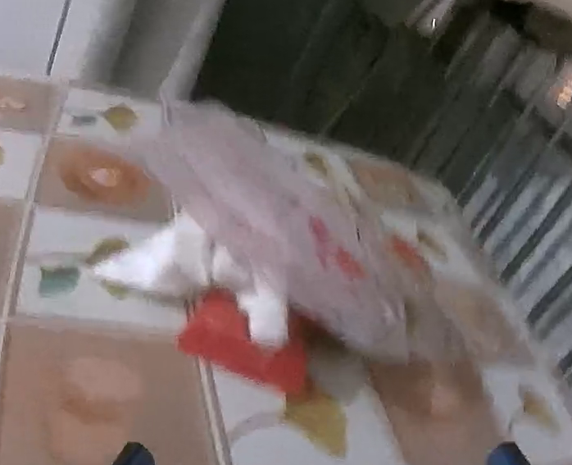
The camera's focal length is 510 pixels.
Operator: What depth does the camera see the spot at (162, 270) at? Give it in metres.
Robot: 0.257 m, roughly.
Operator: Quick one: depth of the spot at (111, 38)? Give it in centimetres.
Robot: 79.4 cm from the camera.
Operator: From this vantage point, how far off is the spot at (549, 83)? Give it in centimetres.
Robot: Its depth is about 125.1 cm.
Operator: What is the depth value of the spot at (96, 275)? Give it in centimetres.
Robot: It's about 26.4 cm away.
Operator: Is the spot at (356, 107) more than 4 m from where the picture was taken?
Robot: No
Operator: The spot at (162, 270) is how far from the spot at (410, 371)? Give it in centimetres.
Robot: Around 17.0 cm, point to point.
